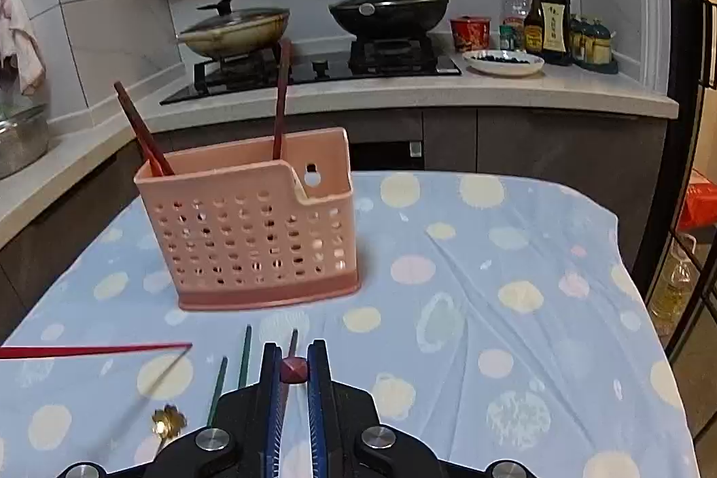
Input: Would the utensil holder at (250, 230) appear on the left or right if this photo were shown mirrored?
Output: Right
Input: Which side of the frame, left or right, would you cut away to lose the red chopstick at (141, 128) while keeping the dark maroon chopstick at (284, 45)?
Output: Left
